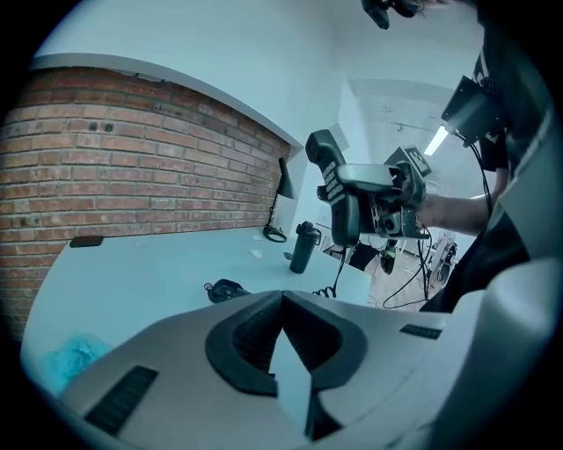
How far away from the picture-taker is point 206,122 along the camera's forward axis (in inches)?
19.81

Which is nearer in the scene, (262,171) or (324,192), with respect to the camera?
(324,192)

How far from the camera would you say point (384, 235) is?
18.6 cm

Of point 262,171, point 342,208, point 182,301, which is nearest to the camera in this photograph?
point 342,208

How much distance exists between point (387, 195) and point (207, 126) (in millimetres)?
757

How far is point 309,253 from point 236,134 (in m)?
0.730

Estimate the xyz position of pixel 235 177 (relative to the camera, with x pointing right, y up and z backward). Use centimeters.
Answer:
(-26.7, 27.0, -73.9)

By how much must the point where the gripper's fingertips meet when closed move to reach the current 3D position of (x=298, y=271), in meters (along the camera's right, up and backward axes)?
(0.068, -0.150, -0.425)

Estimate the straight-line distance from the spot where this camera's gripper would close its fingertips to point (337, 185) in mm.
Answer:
139

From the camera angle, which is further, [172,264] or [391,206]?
[172,264]

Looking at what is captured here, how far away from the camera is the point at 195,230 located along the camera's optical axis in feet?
2.141

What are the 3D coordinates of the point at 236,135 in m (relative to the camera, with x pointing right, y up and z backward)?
(-0.247, 0.487, -0.644)

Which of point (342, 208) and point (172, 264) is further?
point (172, 264)

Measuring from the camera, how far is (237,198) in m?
0.802

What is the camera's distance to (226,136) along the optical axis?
608mm

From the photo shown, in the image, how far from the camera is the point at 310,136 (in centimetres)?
18.3

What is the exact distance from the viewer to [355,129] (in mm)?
1689

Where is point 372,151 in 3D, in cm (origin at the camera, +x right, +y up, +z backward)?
(283.9, 220.2, -333.3)

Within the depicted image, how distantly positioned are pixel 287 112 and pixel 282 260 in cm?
85.9

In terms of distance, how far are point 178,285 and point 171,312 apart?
9.6 cm

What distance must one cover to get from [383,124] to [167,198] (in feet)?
12.122

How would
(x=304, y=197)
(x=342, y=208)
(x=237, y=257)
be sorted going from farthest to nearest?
(x=304, y=197), (x=237, y=257), (x=342, y=208)

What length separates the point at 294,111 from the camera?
706 millimetres

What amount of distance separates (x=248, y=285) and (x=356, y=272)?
588mm

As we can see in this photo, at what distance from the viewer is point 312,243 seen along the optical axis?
1.677ft

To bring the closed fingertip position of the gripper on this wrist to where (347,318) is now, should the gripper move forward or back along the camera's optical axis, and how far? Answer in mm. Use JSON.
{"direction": "back", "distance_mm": 55}

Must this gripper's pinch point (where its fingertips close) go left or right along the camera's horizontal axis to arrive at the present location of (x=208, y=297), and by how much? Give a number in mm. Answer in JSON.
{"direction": "left", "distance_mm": 204}
